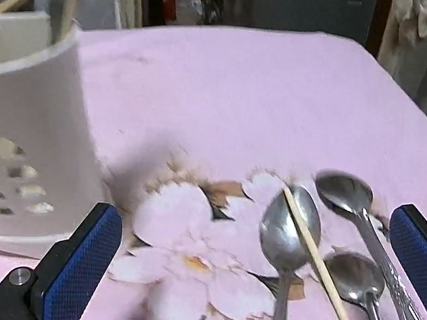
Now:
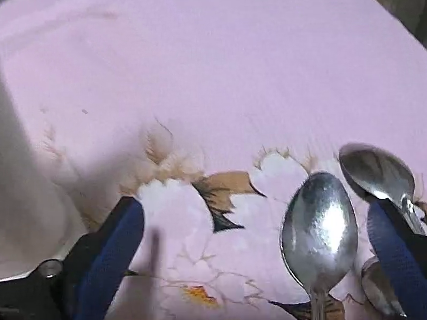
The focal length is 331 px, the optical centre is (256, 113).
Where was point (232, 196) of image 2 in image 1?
[228, 197]
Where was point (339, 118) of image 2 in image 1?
[319, 150]
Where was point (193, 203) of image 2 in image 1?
[198, 199]
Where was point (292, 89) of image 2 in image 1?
[284, 126]
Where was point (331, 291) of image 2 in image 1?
[295, 271]
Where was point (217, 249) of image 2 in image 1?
[212, 233]
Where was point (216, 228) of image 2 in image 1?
[214, 218]
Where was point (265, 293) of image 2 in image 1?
[245, 266]
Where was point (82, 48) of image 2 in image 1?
[119, 83]
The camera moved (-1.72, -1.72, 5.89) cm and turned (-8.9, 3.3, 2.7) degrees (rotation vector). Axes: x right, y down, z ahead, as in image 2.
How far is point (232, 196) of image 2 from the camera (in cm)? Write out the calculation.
Same point in image 1: (228, 197)
Lens distortion: small
Without the rotation = (228, 197) rotated by (8.9, -3.3, -2.7) degrees = (212, 146)
Shift in y = 146 - 196 = -50 px
Pixels from centre = 146 - 113 = 33 px
Depth = (focal length * move down - pixels from centre * move ahead) / shift = (331 * (-1.72) - 33 * 5.89) / (-50) = (-569.32 - 194.37) / (-50) = -763.69 / (-50) = 15.3 cm
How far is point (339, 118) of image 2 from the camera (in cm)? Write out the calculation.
Same point in image 1: (319, 150)
Lens distortion: small
Without the rotation = (319, 150) rotated by (8.9, -3.3, -2.7) degrees = (300, 96)
Shift in x = 300 - 339 = -39 px
Pixels from centre = 300 - 256 = 44 px
Depth = (focal length * move right - pixels from centre * move ahead) / shift = (331 * (-1.72) - 44 * 5.89) / (-39) = (-569.32 - 259.16) / (-39) = -828.48 / (-39) = 21.2 cm
